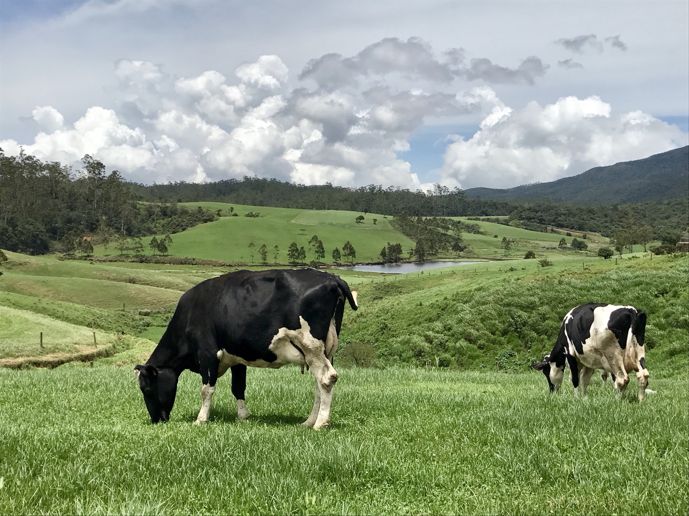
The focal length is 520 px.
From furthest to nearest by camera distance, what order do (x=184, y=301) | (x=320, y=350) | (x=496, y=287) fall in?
(x=496, y=287) → (x=184, y=301) → (x=320, y=350)

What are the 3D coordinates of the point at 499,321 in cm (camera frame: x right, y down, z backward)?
(1026, 420, -3431)

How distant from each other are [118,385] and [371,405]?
21.3 ft

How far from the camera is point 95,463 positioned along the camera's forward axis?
19.2ft

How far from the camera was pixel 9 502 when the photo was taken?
4680 millimetres

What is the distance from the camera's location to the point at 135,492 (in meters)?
4.88

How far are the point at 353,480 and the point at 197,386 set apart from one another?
8636mm

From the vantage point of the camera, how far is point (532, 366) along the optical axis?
1557 centimetres

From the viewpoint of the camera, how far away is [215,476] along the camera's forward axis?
5.42 m

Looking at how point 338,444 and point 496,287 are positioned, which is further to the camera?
point 496,287

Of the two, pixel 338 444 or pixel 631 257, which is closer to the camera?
pixel 338 444

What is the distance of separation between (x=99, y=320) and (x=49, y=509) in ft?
194

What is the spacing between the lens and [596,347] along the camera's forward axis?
40.8 ft

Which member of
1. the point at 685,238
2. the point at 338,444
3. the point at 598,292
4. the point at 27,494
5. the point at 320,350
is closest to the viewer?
the point at 27,494

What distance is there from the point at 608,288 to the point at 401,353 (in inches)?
554

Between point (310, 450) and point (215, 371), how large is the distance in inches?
138

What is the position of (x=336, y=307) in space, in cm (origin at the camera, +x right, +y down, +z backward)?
(-13, 81, -849)

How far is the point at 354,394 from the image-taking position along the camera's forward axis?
37.4 feet

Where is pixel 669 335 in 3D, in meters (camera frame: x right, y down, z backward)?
(16.64, 4.00, -26.55)

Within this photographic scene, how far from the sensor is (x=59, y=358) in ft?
107

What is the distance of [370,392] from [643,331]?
21.7ft

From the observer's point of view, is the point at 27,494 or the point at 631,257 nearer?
the point at 27,494

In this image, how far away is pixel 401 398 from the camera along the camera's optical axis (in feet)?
35.4
